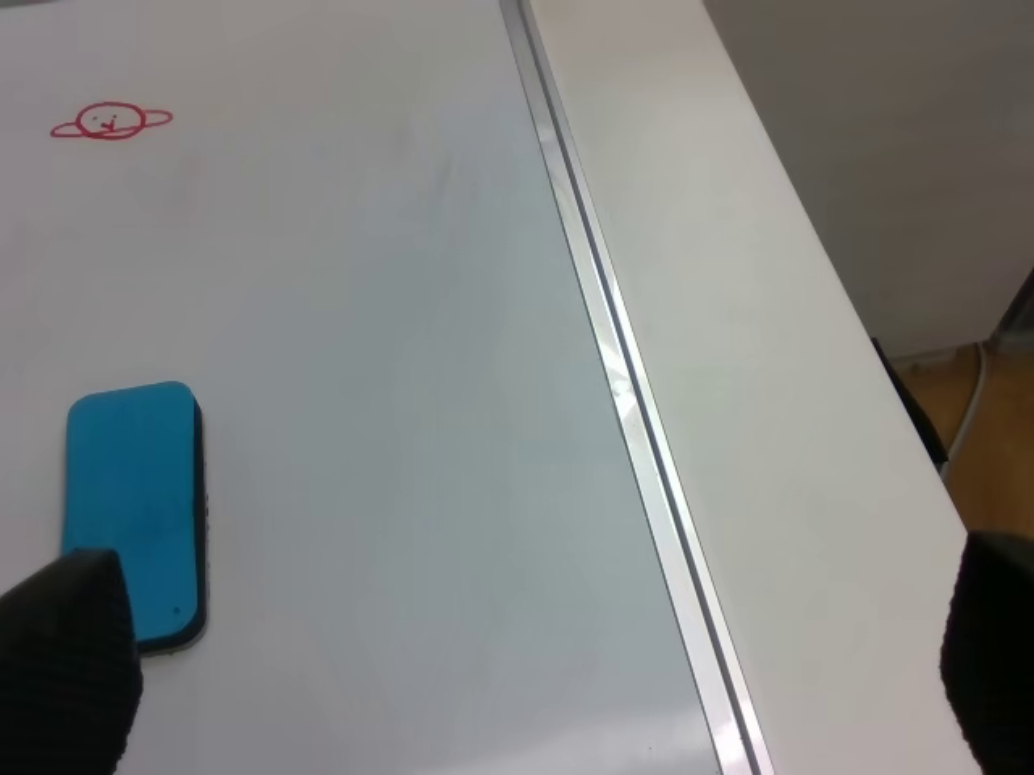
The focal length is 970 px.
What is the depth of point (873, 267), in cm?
88.9
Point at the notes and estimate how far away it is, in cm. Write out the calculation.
Location: (107, 121)
Opposite edges: (73, 121), (170, 121)
Size in pixels = 170 - 73 = 97 px
Actual size ≈ 5.8 cm
Depth = focal length × actual size / size in pixels = 970 × 5.8 / 97 = 58.0 cm
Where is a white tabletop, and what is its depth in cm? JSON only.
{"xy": [776, 323], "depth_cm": 46.8}
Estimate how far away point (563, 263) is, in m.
0.498
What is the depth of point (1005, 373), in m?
1.058
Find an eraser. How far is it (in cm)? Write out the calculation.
Location: (134, 509)
Opposite edges: (63, 518), (205, 518)
Size in pixels = 205 - 63 = 142 px
Actual size ≈ 5.6 cm
Depth = focal length × actual size / size in pixels = 970 × 5.6 / 142 = 38.3 cm
